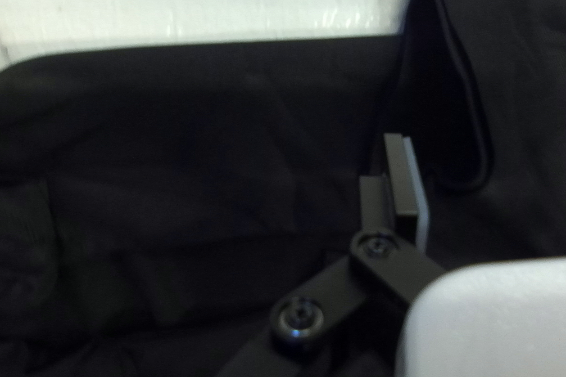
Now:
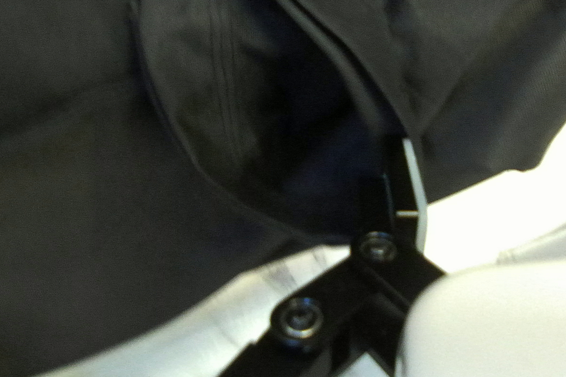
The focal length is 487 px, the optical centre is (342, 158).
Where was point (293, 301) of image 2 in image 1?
on the gripper
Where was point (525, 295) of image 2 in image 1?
on the gripper
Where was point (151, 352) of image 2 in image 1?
out of view
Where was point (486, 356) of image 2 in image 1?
on the gripper
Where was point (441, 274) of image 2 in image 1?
on the gripper
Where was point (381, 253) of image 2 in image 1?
on the gripper
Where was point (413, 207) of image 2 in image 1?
on the gripper
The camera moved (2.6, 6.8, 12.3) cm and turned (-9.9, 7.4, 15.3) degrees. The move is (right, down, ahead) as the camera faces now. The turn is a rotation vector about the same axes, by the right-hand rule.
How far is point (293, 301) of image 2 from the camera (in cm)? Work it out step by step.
Same point in image 1: it moves with the camera, so can't triangulate
Estimated depth ≈ 9.4 cm
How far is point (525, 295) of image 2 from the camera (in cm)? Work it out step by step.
Same point in image 1: it moves with the camera, so can't triangulate
Estimated depth ≈ 7.2 cm
